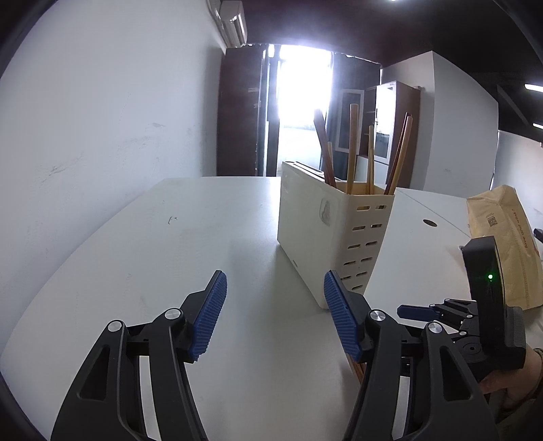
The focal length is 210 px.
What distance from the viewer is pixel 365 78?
2279mm

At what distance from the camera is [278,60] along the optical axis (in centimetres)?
235.5

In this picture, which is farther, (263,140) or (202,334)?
(263,140)

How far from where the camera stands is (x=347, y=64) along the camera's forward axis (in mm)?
2214

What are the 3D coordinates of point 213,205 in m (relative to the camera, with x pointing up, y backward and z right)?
(0.053, -0.582, -0.177)

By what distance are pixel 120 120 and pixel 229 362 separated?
77.4 centimetres

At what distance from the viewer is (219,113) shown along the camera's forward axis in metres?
1.859

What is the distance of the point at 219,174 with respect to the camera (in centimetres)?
214.2

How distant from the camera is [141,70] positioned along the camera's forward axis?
52.3 cm

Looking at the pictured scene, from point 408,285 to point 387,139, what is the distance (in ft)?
7.135

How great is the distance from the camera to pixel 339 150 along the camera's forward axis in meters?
2.763

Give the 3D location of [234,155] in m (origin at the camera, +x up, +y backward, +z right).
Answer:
(0.708, -2.063, -0.422)

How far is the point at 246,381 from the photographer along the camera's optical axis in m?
0.166

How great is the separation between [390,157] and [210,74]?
6.424 ft

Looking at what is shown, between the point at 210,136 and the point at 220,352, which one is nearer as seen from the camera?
the point at 220,352

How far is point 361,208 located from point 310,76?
10.336 ft

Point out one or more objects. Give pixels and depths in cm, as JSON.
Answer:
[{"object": "holder", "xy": [326, 237], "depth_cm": 23.2}]

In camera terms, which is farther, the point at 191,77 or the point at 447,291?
the point at 191,77
